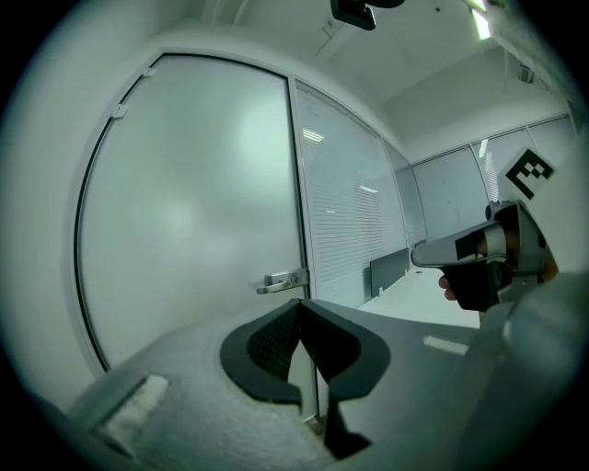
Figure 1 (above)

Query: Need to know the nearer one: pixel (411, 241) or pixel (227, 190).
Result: pixel (227, 190)
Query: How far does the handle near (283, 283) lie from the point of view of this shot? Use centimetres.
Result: 49.5
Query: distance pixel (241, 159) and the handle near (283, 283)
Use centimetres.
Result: 50.1
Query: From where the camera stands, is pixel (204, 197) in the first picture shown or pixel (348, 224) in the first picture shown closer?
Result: pixel (204, 197) in the first picture shown
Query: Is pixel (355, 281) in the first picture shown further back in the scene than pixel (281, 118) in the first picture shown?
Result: yes
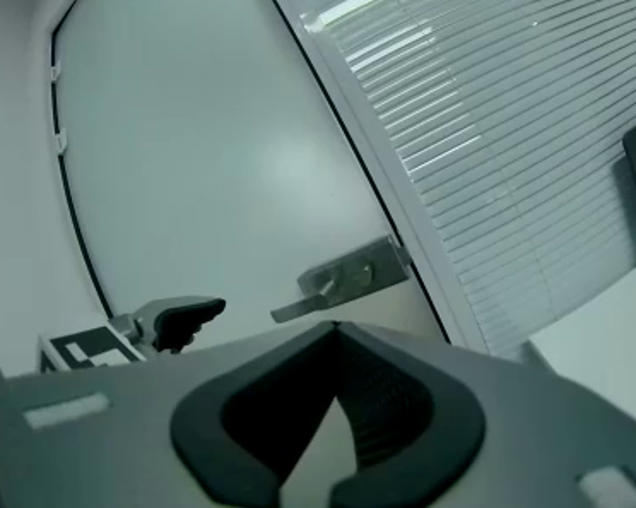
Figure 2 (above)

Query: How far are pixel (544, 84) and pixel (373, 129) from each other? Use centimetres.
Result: 32.3
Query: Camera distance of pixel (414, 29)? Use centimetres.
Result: 31.5
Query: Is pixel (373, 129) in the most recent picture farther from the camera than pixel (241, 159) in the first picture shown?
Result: no
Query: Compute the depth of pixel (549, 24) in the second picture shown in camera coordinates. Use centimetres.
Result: 23.8
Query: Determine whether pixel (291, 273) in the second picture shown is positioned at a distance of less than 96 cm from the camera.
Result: yes
